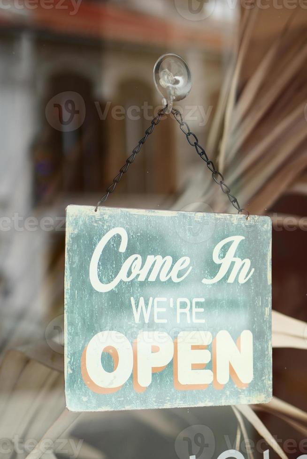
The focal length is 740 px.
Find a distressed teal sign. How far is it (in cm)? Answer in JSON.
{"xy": [166, 309], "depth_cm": 66.5}
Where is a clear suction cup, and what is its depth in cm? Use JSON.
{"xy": [172, 78], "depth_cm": 74.2}
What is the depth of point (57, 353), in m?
0.748
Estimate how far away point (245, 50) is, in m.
0.810
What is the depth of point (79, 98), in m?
0.767
